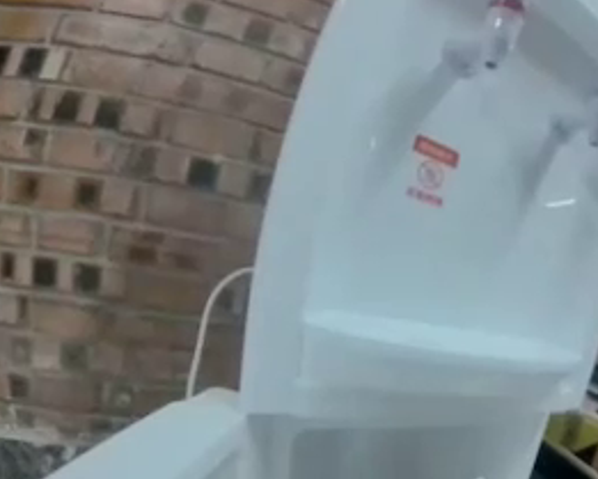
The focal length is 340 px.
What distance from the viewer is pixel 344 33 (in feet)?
0.640

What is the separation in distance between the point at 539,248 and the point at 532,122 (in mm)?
106

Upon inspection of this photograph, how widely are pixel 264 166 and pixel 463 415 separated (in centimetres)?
48.8

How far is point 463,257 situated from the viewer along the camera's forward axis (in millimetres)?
231

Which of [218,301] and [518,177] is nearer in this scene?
[518,177]

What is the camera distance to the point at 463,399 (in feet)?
0.630

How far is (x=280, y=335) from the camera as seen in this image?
7.49 inches

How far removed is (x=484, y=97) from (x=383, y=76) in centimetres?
8.1

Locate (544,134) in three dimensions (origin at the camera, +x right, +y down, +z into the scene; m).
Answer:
(0.185, -0.100, 0.240)

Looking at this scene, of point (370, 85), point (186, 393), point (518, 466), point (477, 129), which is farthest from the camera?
point (186, 393)

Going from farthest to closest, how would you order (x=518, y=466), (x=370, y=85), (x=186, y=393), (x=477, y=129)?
(x=186, y=393), (x=518, y=466), (x=477, y=129), (x=370, y=85)

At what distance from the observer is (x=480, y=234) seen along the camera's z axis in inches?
9.18

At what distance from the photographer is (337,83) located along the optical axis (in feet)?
0.641

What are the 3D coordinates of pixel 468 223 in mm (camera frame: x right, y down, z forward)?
(116, -16, 232)

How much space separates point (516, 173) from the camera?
0.238 m

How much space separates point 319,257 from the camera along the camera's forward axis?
211 millimetres

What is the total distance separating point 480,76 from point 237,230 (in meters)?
0.432

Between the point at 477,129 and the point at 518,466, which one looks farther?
the point at 518,466

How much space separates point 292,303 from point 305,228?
40 mm

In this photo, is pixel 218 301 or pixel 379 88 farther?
pixel 218 301

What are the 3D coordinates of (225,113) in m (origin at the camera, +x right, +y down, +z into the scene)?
(-0.118, -0.191, 0.587)

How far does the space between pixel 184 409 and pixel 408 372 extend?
0.126 metres

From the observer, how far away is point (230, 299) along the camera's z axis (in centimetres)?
59.2
